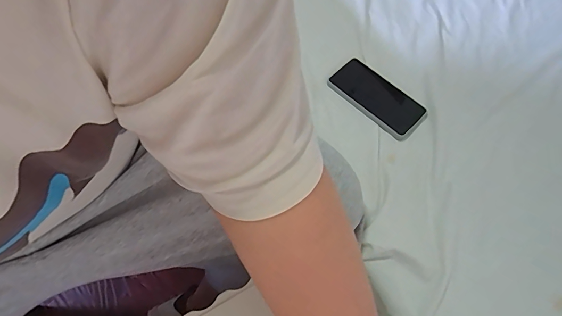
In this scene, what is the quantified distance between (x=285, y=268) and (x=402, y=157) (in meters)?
0.41

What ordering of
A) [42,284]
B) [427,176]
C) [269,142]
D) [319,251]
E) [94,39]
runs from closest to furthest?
[94,39] → [269,142] → [319,251] → [42,284] → [427,176]

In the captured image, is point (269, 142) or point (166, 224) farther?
point (166, 224)

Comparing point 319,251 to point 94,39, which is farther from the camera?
point 319,251

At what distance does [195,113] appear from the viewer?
17.9 centimetres

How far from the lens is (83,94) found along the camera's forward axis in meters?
0.19

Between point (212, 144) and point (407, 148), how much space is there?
1.517 feet

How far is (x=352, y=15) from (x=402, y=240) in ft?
1.35

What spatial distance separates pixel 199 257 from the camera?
0.43 meters

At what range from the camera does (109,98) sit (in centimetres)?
20.4

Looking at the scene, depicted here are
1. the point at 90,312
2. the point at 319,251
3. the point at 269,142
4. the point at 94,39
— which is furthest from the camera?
the point at 90,312

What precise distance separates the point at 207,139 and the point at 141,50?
0.170 feet

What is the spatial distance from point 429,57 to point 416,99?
0.327ft

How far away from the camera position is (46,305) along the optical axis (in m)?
0.84

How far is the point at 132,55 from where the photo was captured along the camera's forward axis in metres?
0.17

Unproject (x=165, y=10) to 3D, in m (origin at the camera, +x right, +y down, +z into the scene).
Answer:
(-0.048, -0.062, 0.157)

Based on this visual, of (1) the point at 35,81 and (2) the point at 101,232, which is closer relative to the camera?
(1) the point at 35,81

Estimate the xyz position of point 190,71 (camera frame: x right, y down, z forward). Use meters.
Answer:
(-0.040, -0.039, 0.166)

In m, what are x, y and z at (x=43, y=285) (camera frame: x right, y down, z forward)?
(-0.248, 0.134, 0.377)

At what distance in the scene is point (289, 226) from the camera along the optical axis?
0.22 m

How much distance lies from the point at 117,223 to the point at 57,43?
26.4cm

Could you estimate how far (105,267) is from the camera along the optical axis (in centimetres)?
39.1

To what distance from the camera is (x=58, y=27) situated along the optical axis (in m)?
0.16
